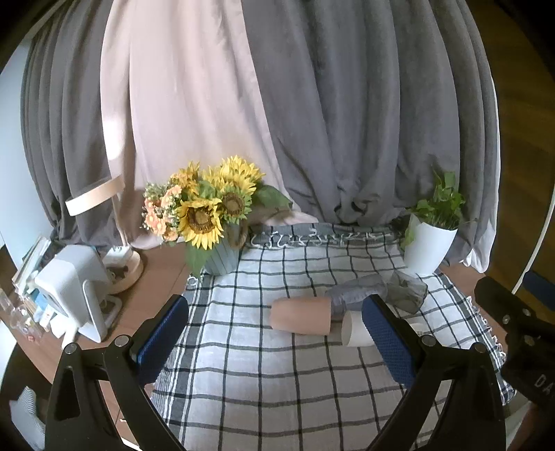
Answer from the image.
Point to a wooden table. (153, 281)
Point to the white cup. (357, 333)
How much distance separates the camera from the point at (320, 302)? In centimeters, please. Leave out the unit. 35.3
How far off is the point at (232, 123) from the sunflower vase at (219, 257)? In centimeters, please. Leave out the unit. 32.6
